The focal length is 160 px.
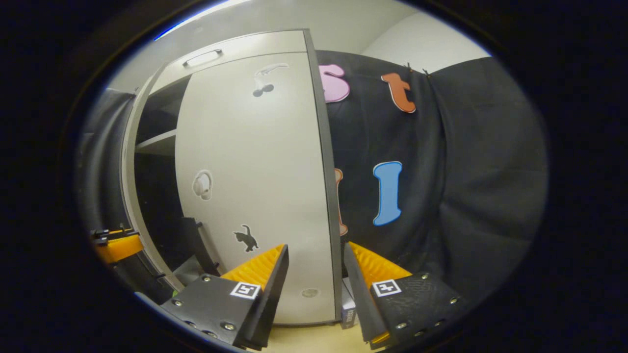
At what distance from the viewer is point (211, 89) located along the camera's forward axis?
19.8 centimetres

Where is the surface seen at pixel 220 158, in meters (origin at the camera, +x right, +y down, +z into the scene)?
(-0.150, -0.039, 0.213)

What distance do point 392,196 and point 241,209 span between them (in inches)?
22.44

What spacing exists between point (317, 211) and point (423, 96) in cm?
88.4

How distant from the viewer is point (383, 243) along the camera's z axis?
2.004ft

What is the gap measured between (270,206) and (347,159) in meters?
0.38

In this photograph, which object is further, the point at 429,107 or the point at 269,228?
the point at 429,107

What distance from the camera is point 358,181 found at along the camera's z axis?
556mm

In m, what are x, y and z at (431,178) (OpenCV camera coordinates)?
(0.578, -0.012, 0.622)

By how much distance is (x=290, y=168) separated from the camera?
0.23 meters

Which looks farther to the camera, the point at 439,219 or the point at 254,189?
the point at 439,219

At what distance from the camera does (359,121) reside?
0.53 m

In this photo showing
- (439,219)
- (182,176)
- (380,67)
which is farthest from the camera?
(439,219)

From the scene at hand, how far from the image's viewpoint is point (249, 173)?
22.2 centimetres

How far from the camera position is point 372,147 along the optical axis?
55.1 cm

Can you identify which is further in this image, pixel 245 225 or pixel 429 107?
pixel 429 107

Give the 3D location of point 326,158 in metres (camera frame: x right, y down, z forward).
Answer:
(0.016, -0.037, 0.234)

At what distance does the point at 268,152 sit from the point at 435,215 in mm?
895

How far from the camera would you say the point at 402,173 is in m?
0.59

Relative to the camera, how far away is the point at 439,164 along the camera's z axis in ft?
2.05

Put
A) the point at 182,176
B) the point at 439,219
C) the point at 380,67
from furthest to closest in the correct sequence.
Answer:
the point at 439,219, the point at 380,67, the point at 182,176

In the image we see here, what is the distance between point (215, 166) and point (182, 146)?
0.295 ft

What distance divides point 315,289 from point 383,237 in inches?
18.17
